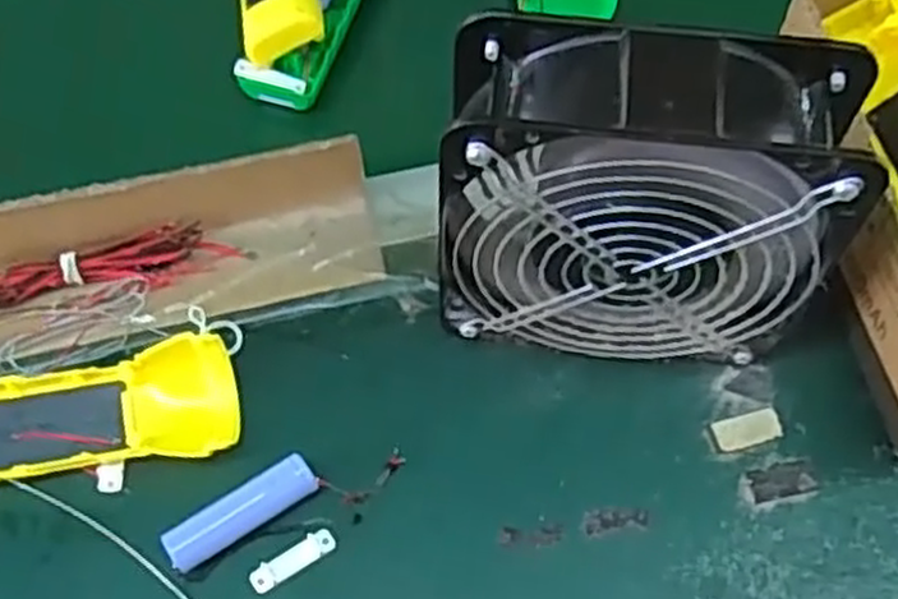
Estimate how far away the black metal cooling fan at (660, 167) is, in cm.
38.5
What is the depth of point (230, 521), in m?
0.393
